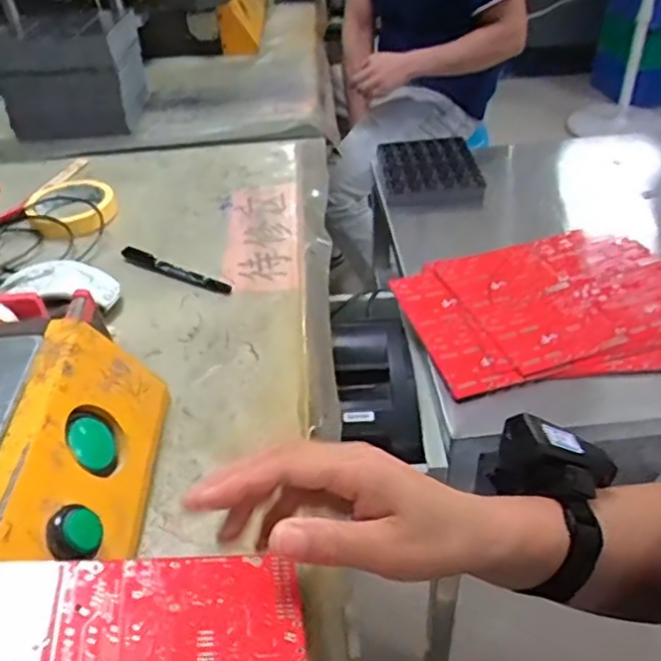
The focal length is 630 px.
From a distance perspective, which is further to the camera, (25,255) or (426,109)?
(426,109)

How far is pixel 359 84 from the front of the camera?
1436 mm

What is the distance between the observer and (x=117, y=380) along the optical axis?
440 millimetres

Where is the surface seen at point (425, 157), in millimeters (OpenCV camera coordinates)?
(143, -260, 949)

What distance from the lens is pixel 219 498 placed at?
300 mm

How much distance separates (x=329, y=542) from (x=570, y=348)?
450mm

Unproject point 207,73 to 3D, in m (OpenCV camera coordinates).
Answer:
(-0.193, -0.404, 0.989)

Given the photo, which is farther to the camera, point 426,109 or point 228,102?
point 426,109

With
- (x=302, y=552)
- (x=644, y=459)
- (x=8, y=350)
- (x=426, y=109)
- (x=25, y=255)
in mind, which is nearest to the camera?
(x=302, y=552)

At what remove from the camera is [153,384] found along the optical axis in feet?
1.553

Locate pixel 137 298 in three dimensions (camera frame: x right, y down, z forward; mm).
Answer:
(-180, -30, 588)

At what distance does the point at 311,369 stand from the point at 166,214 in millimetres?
314

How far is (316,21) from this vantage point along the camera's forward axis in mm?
1219

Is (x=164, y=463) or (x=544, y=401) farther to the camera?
(x=544, y=401)

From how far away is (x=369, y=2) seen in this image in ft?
4.572

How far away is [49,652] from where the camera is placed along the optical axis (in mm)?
252

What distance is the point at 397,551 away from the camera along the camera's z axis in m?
0.295

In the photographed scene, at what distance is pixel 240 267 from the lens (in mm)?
616

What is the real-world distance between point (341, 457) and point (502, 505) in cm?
10.1

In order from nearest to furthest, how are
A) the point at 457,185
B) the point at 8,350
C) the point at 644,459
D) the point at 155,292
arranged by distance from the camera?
the point at 8,350
the point at 155,292
the point at 644,459
the point at 457,185

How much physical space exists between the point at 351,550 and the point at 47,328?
0.274m

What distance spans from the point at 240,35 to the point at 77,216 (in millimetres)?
595

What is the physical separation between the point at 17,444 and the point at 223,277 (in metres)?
0.284
